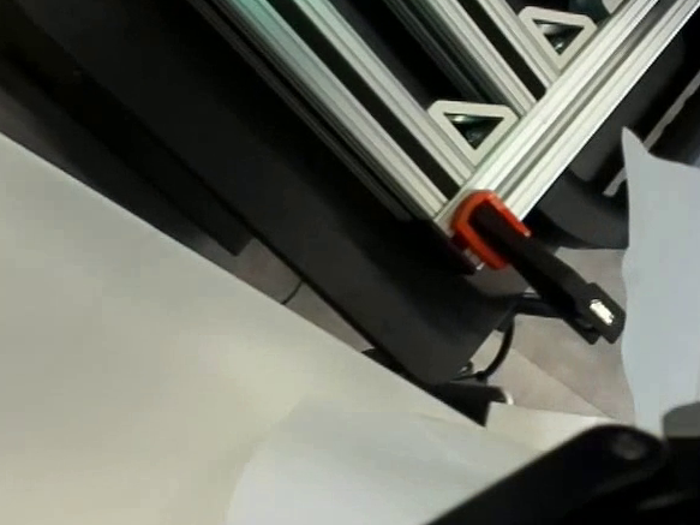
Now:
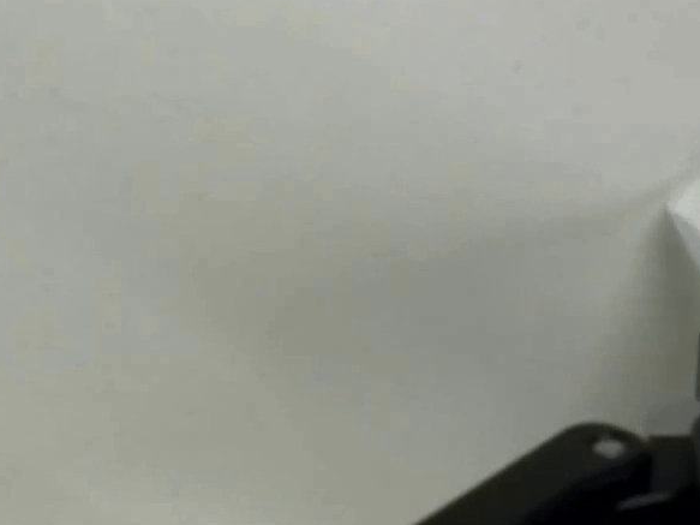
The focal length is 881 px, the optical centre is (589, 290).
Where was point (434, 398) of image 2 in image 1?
out of view
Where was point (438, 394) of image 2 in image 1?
out of view
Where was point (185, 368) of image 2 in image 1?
out of view
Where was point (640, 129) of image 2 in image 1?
out of view
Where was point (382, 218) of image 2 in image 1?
out of view
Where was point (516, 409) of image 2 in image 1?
out of view
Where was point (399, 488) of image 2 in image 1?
out of view
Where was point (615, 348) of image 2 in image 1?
out of view
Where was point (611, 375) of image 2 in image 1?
out of view
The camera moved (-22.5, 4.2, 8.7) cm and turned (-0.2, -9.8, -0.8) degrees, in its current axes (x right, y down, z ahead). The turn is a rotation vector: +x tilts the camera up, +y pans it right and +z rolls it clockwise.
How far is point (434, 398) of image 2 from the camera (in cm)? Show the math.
In image 1: out of view, so can't triangulate
Depth by eye ~ 17.0 cm
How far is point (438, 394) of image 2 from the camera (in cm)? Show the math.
In image 1: out of view, so can't triangulate
Depth by eye ~ 17.0 cm
